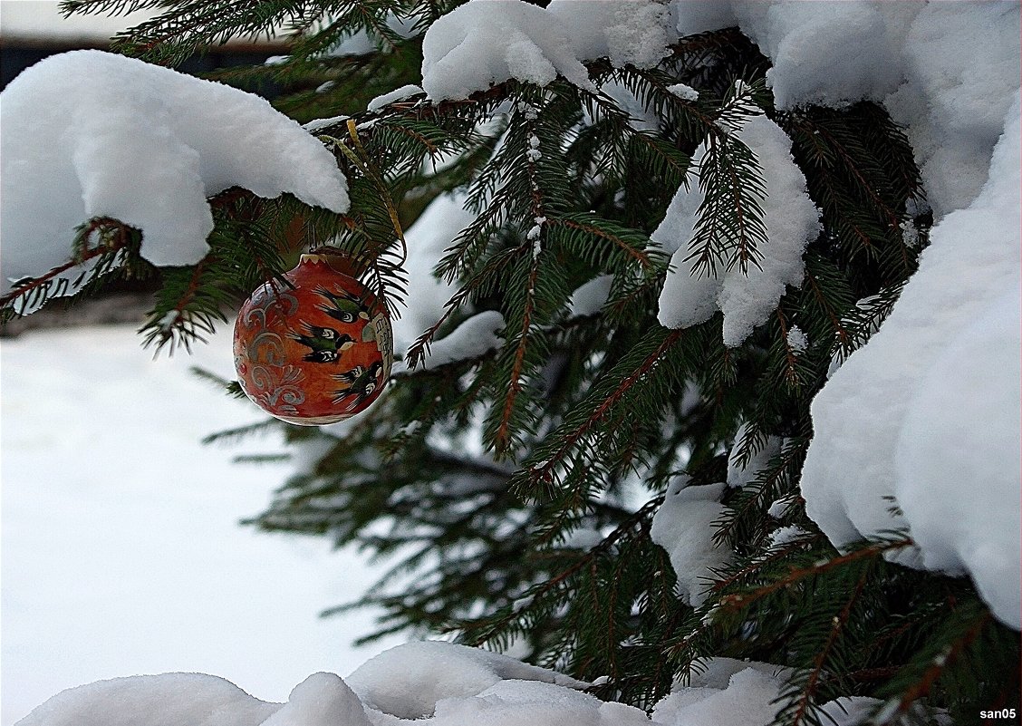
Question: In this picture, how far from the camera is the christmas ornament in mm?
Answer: 590 mm

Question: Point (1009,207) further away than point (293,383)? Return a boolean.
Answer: false

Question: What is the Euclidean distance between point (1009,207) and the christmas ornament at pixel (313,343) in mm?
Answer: 303 mm

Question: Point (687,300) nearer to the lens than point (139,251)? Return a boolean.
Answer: false

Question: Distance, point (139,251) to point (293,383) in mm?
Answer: 128 mm

